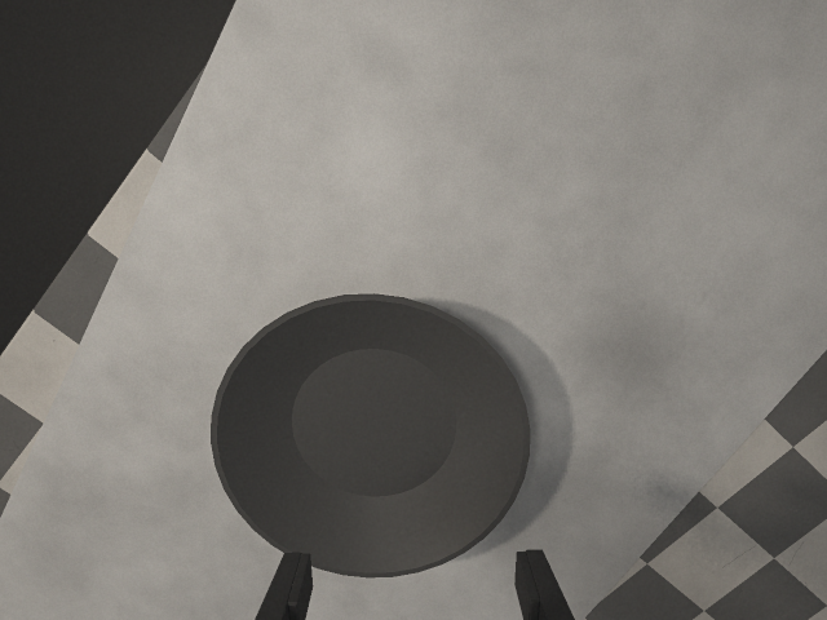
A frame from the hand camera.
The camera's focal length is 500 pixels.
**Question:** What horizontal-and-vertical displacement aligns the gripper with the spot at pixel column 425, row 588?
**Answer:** The move is 0.8cm to the right and 13.5cm down.

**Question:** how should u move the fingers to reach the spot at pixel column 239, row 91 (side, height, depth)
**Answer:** Roughly 7.4cm to the left, 12.9cm up and 12.9cm forward.

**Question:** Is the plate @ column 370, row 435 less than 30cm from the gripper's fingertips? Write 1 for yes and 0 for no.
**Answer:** 1

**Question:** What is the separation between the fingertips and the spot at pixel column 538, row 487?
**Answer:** It's 15.9cm.

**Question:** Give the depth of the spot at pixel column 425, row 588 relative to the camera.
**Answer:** It's 28.7cm away.

